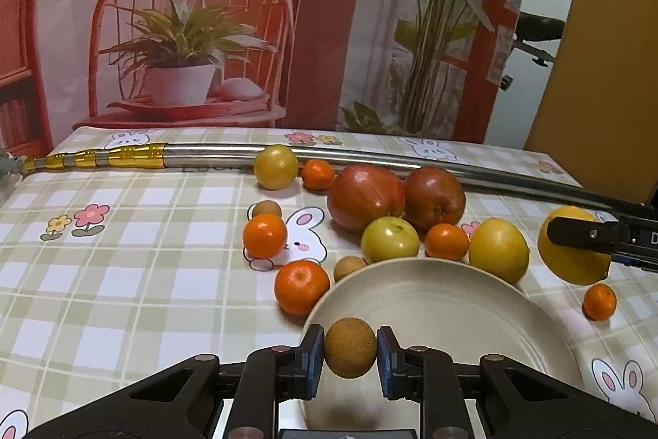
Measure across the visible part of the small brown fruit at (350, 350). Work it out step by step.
Real size ≈ 2.6 cm
Edge pixels: (350, 317), (350, 378)
Apparent size = 378 - 317 = 61 px
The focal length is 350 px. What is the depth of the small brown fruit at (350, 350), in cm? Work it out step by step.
Depth = focal length × real size / apparent size = 350 × 2.6 / 61 = 14.9 cm
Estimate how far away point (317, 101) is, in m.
0.680
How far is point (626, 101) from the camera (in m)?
0.469
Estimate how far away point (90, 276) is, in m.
0.231
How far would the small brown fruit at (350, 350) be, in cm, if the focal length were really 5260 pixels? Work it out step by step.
Depth = focal length × real size / apparent size = 5260 × 2.6 / 61 = 224.2 cm
